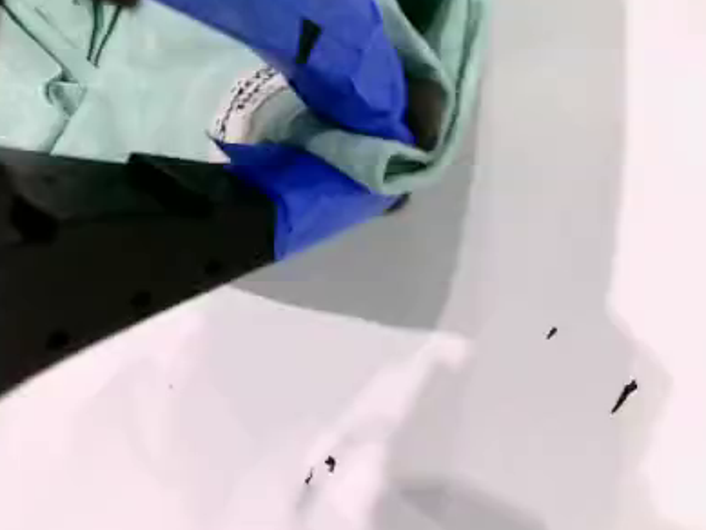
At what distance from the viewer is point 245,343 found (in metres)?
0.198

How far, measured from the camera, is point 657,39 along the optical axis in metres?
0.116

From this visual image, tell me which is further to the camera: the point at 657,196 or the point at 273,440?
the point at 273,440

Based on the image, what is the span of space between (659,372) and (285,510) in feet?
0.357

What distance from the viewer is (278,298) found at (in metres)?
0.188

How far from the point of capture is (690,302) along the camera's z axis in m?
0.112

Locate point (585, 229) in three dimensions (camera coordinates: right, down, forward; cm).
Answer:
(4.2, -0.6, 12.4)

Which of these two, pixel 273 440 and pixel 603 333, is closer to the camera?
pixel 603 333

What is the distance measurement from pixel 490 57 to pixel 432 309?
0.053m

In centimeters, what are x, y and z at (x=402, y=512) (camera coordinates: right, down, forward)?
(1.1, 5.4, 15.9)

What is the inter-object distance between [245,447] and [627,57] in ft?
0.458

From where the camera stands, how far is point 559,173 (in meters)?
0.128

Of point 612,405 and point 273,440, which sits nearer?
point 612,405

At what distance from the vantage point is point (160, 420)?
0.753ft

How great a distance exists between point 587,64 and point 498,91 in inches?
0.74

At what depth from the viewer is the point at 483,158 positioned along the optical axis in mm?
140

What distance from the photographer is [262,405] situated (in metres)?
0.194

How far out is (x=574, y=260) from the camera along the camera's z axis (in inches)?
4.96

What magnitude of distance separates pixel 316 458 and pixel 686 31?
12.6 cm

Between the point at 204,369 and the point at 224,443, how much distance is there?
0.022 meters

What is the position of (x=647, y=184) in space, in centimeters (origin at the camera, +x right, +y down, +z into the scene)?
(5.0, -1.4, 11.7)
